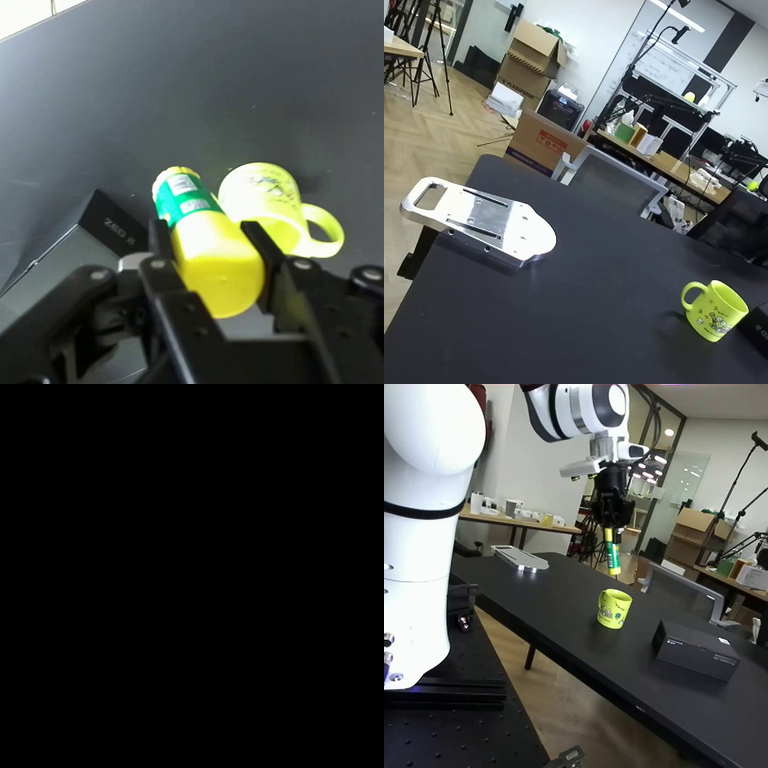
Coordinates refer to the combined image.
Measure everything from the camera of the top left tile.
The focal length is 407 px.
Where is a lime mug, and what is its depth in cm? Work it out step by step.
Pixel: (260, 191)
Edge pixels: (226, 175), (342, 245)
Span in the image = √((342 − 226)² + (245 − 175)²) = 135 px
Real span ≈ 13.3 cm
Depth = focal length × real span / span in the image = 407 × 13.3 / 135 = 40.1 cm
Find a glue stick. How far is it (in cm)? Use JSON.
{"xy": [212, 250], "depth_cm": 14.1}
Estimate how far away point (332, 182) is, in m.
0.433
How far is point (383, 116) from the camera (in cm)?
38.6
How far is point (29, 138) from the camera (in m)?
0.484
